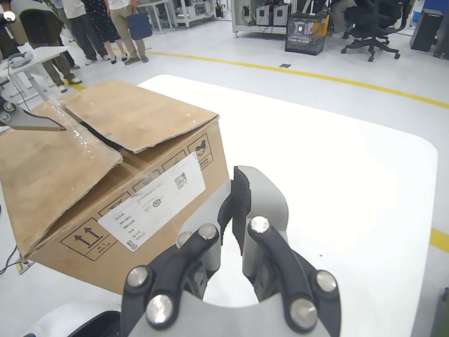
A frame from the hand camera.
Prompt: Range to the white label at 133,222?
Response: 218 mm

Prompt: what length is the white label at 133,222
Response: 127 mm

Prompt: What is the distance between the camera and the cardboard box at 92,210?
Response: 175 mm

